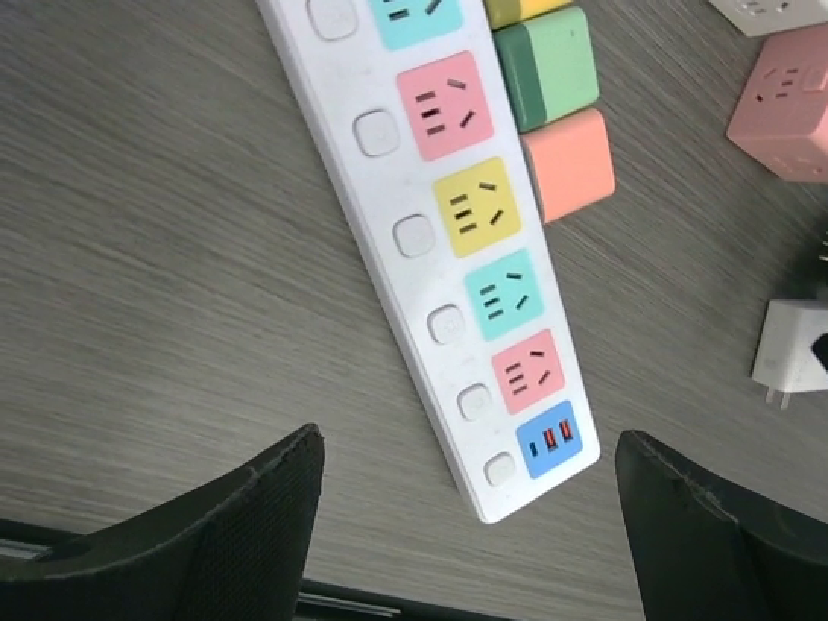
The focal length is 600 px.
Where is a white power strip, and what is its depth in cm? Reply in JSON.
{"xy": [477, 207], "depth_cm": 25.4}
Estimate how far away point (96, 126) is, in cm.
21.4
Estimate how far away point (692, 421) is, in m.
0.399
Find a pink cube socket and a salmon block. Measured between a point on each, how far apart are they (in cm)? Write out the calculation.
Pink cube socket: at (824, 99), depth: about 28.6 cm
Salmon block: at (570, 164), depth: about 26.9 cm
Offset across the image: about 13.1 cm
Depth offset = 28.6 - 26.9 = 1.7 cm
Distance = sqrt(offset across the image^2 + depth offset^2) = sqrt(13.1^2 + 1.7^2) = 13.2 cm
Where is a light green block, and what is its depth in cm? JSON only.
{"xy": [544, 69], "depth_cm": 24.9}
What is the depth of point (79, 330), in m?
0.230
